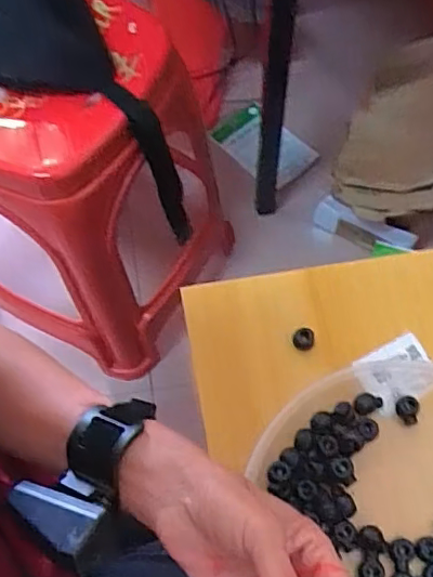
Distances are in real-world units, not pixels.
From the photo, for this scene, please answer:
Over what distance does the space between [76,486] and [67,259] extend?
40.9 centimetres

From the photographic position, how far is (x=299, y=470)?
40.5 cm

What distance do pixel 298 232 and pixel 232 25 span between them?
0.340m

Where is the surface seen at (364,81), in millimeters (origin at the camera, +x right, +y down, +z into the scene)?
(267, -365, 1136)

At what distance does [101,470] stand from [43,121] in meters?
0.419

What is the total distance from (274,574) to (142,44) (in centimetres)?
58.2

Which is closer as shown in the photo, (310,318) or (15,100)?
(310,318)

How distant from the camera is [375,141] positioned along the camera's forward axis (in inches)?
39.57

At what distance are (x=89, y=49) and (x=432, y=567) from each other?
0.561 meters

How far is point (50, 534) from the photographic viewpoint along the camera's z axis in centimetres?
30.9

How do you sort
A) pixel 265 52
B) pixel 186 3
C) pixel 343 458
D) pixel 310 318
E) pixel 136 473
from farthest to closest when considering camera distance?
pixel 265 52 → pixel 186 3 → pixel 310 318 → pixel 343 458 → pixel 136 473

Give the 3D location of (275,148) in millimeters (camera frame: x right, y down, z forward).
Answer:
(115, -260, 1201)

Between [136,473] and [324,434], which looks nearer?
[136,473]

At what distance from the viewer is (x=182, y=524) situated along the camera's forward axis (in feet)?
1.015

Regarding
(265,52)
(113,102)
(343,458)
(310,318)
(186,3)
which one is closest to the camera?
(343,458)

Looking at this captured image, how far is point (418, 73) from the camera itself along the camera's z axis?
1.042 m

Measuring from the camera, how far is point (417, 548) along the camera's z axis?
1.283 feet

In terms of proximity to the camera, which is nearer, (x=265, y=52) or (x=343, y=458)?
(x=343, y=458)

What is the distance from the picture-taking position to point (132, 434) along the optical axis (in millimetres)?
339

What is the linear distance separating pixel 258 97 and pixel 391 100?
24.1 cm

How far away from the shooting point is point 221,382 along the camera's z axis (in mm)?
461

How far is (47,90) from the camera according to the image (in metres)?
0.641

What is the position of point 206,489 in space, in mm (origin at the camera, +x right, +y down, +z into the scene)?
(-6, 106, 311)
